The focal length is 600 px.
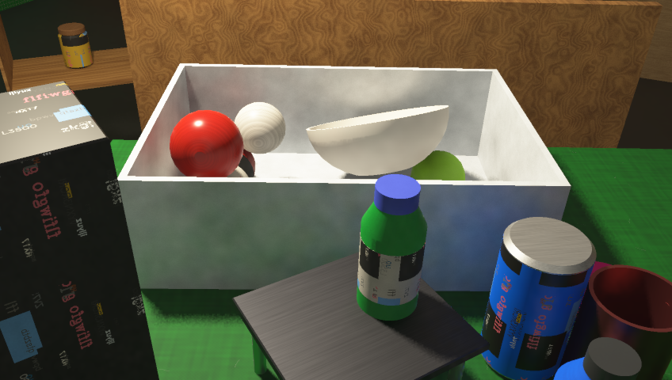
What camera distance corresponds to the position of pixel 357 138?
584 millimetres

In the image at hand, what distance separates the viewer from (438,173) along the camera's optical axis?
0.65 meters

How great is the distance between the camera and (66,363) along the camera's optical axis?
0.24 meters

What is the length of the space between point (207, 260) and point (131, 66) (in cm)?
47.9

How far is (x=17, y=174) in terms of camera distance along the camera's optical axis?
0.645 feet

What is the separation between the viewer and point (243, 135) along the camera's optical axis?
634 mm

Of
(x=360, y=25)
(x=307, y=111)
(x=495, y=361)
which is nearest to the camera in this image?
(x=495, y=361)

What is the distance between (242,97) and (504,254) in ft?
1.34

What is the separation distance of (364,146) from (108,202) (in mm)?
386

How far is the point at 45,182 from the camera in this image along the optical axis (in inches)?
8.01

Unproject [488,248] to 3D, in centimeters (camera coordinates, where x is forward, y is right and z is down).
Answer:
(53.9, 13.8, 5.3)

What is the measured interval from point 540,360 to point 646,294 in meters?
0.09

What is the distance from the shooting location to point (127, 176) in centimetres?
49.8

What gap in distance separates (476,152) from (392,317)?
1.318ft

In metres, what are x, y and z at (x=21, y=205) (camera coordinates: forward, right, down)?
(0.203, -0.107, 0.005)

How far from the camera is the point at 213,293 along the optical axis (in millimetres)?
556

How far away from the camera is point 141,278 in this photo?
0.55 metres

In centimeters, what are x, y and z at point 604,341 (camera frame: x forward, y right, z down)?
(36.7, 16.5, 9.3)

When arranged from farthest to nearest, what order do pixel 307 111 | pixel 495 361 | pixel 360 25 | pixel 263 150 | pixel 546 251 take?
pixel 360 25, pixel 307 111, pixel 263 150, pixel 495 361, pixel 546 251

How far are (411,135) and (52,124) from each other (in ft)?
1.35

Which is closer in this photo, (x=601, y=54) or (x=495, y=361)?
(x=495, y=361)

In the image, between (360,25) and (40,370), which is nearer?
(40,370)
